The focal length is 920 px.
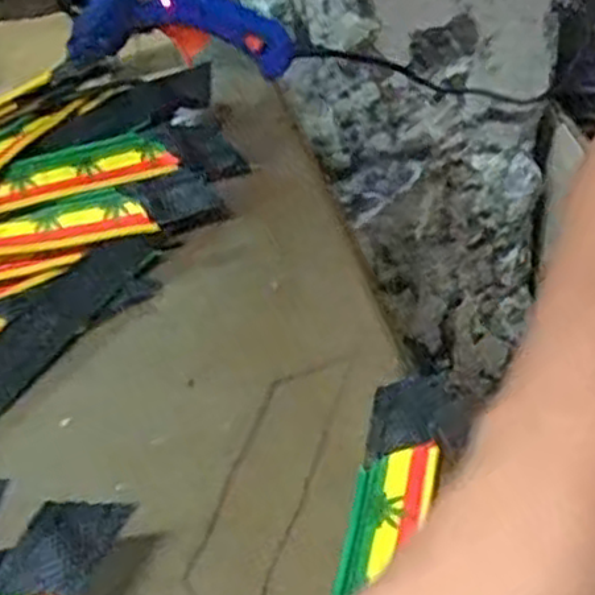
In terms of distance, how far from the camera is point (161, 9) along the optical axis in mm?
520

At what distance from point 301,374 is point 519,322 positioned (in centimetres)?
48.3

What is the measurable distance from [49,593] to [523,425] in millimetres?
149

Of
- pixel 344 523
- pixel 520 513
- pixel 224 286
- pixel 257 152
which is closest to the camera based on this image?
pixel 520 513

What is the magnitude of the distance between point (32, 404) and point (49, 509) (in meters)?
0.093

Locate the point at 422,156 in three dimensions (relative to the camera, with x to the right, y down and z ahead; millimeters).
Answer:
(92, -104, 676)

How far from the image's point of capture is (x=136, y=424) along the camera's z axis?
1.181 feet

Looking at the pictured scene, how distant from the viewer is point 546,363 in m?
0.278

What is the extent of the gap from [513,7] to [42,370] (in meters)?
0.402

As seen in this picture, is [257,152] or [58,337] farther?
[257,152]

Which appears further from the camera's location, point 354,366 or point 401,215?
point 401,215

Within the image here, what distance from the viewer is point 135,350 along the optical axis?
0.390 metres

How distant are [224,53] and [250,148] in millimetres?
68

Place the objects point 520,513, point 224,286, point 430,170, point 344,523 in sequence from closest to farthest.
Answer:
point 520,513
point 344,523
point 224,286
point 430,170

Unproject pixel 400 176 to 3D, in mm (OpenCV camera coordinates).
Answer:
(77, -91, 684)

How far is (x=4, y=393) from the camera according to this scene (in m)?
0.376

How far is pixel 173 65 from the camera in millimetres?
578

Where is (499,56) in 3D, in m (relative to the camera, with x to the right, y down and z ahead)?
(0.139, -0.166, 0.628)

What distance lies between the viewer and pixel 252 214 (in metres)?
0.452

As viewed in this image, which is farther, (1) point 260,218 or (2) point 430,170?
(2) point 430,170

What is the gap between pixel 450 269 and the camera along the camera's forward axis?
749mm

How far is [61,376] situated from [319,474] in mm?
124

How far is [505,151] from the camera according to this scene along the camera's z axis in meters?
0.690
